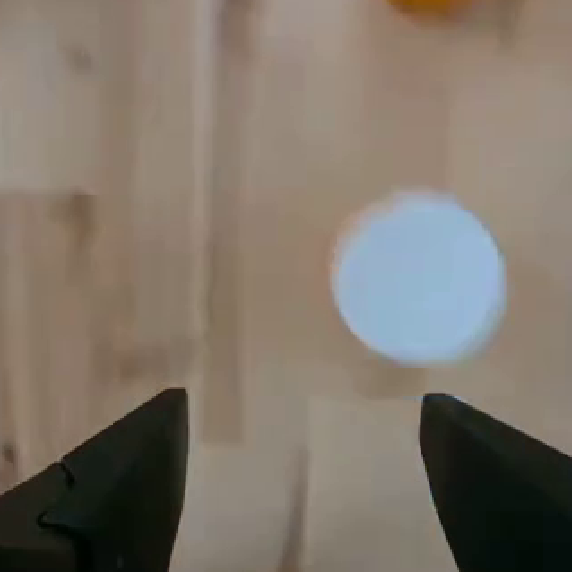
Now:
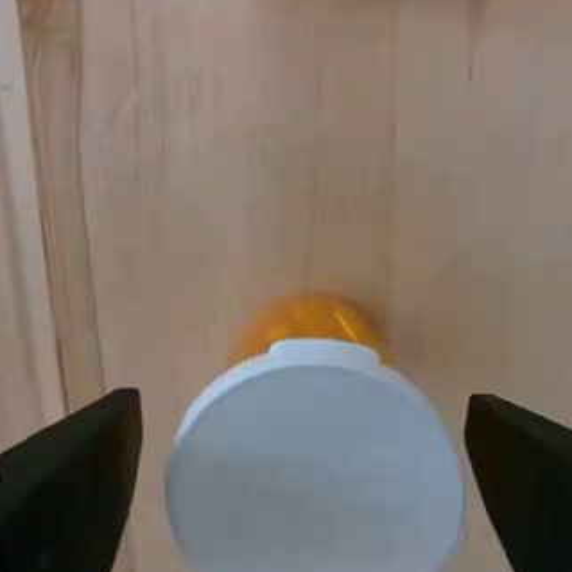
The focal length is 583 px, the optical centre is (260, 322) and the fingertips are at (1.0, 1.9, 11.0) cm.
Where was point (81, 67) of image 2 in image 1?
[249, 58]
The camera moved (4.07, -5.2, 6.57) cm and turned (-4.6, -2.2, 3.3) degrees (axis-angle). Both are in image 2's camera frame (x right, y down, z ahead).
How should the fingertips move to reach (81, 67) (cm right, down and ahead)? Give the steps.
Same point in image 1: (249, 58)
Lens distortion: small
Without the rotation = (249, 58) rotated by (4.6, 2.2, -3.3) degrees = (254, 0)
Shift in x = 254 - 81 = 173 px
Pixels from centre = 254 - 260 = -6 px
Depth = (focal length · move right - pixels from centre · move ahead) / shift = (583 · 4.07 - (-6) · 6.57) / 173 = (2372.81 - (-39.42)) / 173 = 2412.23 / 173 = 13.9 cm
Right of the camera = (x - centre x) · depth / focal length = (81 - 260) · 13.9 / 583 = -4.3 cm
Down from the camera = (y - centre y) · depth / focal length = (67 - 322) · 13.9 / 583 = -6.1 cm
From the fingertips = (right, down, depth) - fingertips = (-4.3, -6.1, 13.9) - (1.0, 1.9, 11.0) = (-5.3, -8.0, 2.9) cm
Between the fingers? no
